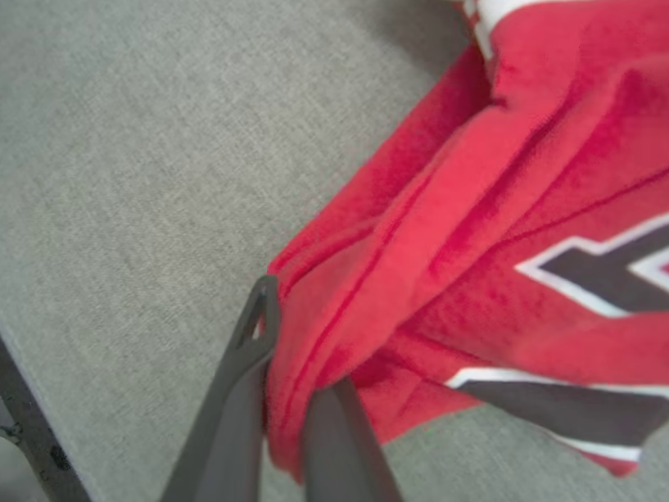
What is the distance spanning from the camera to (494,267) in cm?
8.0

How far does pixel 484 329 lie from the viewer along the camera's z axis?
0.267ft

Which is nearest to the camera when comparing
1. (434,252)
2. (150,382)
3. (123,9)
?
(434,252)

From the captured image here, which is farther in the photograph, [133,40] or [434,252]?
[133,40]

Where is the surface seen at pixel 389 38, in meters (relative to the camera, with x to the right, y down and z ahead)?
(0.018, -0.072, 0.140)

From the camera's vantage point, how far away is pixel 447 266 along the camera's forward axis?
7.8cm

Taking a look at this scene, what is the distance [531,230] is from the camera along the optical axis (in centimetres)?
8.1

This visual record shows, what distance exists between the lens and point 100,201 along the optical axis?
13.3cm

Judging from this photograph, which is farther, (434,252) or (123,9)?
(123,9)

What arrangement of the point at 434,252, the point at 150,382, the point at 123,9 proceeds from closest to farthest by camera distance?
the point at 434,252 → the point at 150,382 → the point at 123,9

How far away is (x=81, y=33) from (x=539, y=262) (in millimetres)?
176

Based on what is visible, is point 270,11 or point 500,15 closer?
point 500,15

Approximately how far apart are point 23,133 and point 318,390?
0.155 m

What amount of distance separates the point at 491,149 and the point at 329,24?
0.095 m

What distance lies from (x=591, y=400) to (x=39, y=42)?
0.697 ft

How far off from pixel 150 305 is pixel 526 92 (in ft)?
0.387

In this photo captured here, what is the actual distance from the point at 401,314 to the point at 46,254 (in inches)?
5.14

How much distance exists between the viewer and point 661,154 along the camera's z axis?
0.078 m

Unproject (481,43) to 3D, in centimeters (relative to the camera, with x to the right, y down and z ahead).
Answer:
(3.2, -4.5, 9.3)

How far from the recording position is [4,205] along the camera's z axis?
0.445ft

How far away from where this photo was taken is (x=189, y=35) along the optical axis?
142 millimetres

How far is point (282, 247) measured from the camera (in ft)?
0.421

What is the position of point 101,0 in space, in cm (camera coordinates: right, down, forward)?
(-9.3, -10.2, 14.6)
